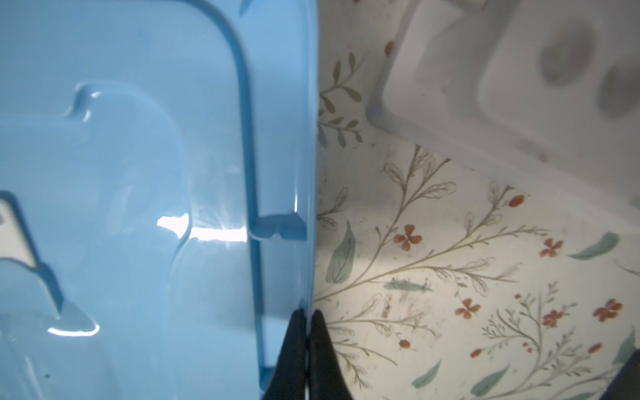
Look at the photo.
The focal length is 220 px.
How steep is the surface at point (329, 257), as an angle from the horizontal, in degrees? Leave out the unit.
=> 0
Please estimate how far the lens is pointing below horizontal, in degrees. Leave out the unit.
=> 70
